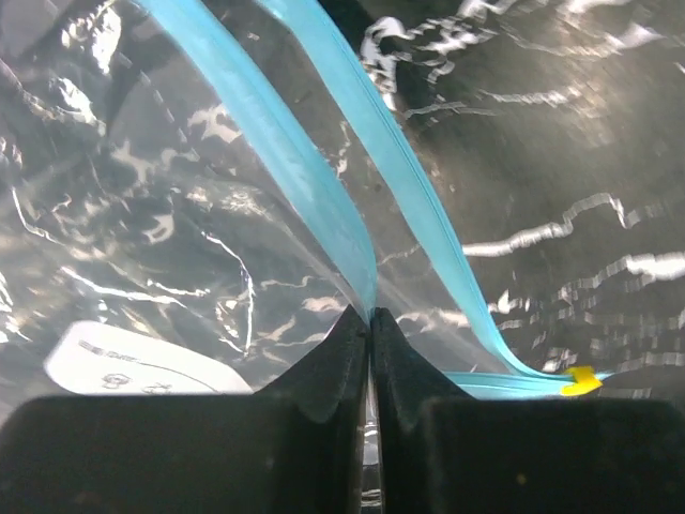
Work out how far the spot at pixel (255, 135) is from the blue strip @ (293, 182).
Straight line: 0.024 m.
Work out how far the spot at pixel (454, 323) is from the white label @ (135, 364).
Straight line: 0.226 m.
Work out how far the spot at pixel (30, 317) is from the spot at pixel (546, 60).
Straight line: 0.340 m.
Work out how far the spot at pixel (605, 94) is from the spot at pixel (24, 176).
Straight line: 0.257 m.
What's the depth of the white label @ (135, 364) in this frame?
The white label @ (135, 364) sits about 0.331 m away.
